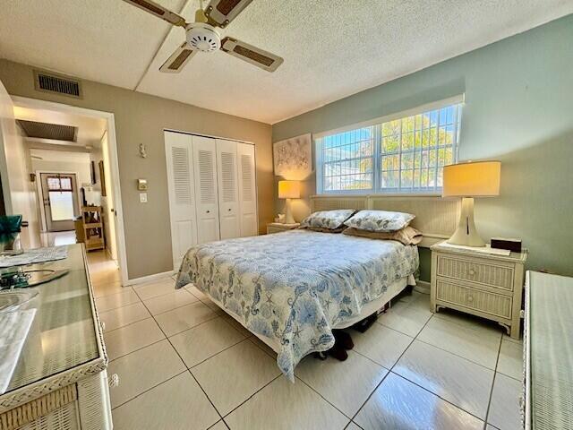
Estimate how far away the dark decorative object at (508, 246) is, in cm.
196.2
